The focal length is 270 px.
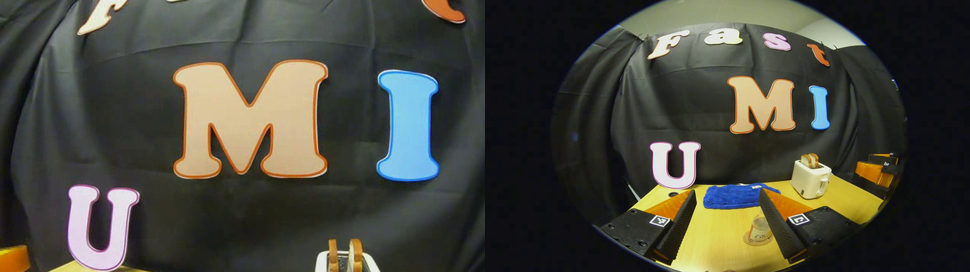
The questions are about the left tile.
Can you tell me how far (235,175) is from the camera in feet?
2.089

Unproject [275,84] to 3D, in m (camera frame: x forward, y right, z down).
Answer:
(0.624, 0.076, -0.146)

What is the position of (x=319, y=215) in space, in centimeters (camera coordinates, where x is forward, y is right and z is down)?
(57.4, 18.3, 21.6)

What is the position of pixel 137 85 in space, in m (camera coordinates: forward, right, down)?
(0.717, -0.312, -0.181)

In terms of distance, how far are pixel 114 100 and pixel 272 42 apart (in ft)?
1.613

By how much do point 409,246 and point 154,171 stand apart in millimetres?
713

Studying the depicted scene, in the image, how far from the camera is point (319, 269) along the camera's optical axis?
1.291 feet

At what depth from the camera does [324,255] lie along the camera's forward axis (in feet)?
1.495

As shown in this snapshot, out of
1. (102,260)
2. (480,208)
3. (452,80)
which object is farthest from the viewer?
(102,260)

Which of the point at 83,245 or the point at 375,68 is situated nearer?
the point at 375,68

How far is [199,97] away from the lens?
2.188 ft

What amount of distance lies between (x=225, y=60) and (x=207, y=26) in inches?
6.01

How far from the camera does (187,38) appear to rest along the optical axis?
699 millimetres

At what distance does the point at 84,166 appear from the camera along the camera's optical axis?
756mm

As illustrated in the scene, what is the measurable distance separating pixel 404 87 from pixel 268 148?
0.387 m

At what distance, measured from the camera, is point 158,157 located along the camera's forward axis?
0.694m

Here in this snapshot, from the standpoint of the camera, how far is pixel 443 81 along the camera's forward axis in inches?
20.73

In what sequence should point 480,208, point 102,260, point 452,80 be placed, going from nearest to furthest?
point 480,208
point 452,80
point 102,260

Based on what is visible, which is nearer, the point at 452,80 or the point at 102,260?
the point at 452,80

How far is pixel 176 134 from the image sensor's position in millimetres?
680

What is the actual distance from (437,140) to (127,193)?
2.850ft

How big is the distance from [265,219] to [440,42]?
29.82 inches

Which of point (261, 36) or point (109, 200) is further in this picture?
point (109, 200)
